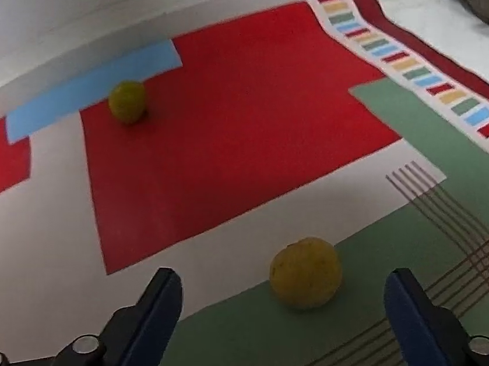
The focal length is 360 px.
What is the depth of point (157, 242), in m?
0.164
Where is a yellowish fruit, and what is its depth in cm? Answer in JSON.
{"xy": [304, 272], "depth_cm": 12.6}
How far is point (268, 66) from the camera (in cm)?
25.8
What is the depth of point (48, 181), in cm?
19.9
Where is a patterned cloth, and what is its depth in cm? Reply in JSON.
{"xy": [221, 152], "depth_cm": 20.4}
